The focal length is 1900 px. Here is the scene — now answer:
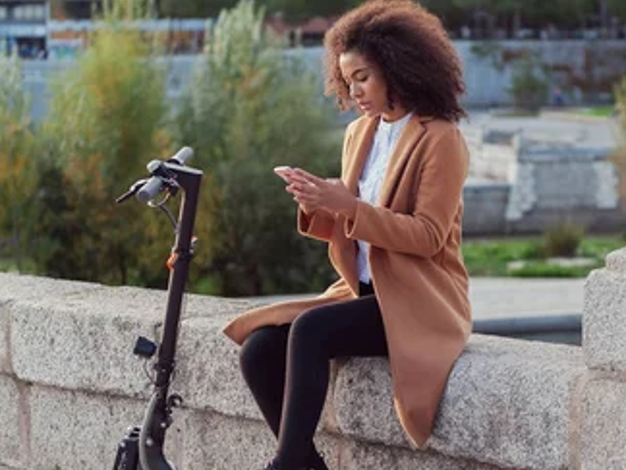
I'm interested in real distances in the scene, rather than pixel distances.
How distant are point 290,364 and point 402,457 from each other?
491mm

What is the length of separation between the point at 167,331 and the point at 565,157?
35476 millimetres

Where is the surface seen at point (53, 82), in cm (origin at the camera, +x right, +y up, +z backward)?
(-358, 210, -2633)

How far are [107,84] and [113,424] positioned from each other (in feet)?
67.4

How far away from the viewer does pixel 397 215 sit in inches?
184

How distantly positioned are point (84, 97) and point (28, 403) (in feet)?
64.4

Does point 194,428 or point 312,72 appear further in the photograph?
point 312,72

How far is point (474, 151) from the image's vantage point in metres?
47.3

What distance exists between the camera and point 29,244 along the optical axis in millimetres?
24512

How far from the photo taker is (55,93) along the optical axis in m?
26.3

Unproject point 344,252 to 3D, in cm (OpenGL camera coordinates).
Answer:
(8, -4, -490)

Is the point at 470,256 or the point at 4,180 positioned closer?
the point at 4,180

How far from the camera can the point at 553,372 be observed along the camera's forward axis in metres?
4.53

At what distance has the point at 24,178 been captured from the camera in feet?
78.9

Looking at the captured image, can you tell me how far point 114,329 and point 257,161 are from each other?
20380 mm

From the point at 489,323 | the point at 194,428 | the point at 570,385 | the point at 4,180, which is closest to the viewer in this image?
the point at 570,385

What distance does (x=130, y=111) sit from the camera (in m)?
26.1

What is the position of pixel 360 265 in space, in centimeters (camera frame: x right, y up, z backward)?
(12, -8, -493)

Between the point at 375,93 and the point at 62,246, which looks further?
the point at 62,246

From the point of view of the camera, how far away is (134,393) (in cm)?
568

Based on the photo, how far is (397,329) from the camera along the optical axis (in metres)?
4.69

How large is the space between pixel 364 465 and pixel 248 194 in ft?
68.6

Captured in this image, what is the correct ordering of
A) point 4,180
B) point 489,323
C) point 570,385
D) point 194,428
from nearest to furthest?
point 570,385, point 194,428, point 489,323, point 4,180
